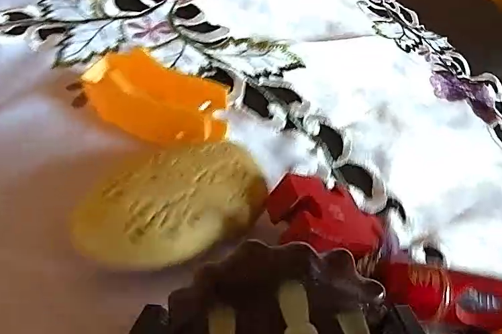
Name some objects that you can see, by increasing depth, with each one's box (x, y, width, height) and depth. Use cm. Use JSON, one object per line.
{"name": "yellow oval soap bar", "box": [71, 141, 197, 129], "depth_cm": 13.0}
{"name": "red plastic block", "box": [266, 174, 117, 86], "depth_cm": 14.2}
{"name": "orange plastic piece", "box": [81, 48, 147, 97], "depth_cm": 15.7}

